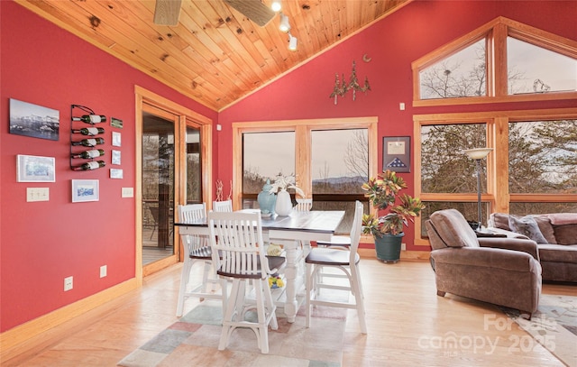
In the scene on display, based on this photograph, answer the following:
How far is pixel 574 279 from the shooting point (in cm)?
351

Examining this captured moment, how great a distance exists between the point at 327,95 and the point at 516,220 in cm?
325

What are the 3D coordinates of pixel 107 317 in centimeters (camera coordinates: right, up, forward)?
(-161, -119, 277)

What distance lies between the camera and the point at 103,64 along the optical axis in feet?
10.3

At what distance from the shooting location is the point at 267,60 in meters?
4.75

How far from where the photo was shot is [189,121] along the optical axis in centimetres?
496

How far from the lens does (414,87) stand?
4.95m

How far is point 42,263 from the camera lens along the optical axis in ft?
8.23

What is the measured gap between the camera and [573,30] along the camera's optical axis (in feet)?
14.8

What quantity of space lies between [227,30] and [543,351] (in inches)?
165

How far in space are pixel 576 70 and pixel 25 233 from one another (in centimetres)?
693

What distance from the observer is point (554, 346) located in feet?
7.41

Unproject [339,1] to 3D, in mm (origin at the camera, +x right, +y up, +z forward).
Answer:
(676, 2417, 4133)

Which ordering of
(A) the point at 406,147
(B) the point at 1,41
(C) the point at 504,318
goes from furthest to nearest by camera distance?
(A) the point at 406,147 → (C) the point at 504,318 → (B) the point at 1,41

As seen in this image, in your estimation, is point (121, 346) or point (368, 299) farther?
point (368, 299)

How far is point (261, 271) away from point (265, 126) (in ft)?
11.9

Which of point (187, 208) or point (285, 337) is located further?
point (187, 208)

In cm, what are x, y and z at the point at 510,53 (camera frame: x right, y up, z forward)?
(342, 200, 479)

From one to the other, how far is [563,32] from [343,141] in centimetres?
349

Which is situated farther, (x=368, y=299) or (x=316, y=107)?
(x=316, y=107)

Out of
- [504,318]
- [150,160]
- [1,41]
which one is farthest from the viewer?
[150,160]

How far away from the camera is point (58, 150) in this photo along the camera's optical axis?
8.70 ft

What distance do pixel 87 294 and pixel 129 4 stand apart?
8.81ft
